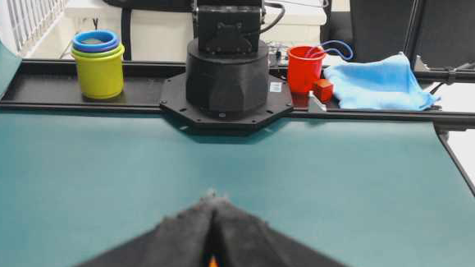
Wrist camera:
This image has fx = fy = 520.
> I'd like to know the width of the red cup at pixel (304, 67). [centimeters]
5.6 centimetres
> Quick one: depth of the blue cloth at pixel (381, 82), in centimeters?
91.1 centimetres
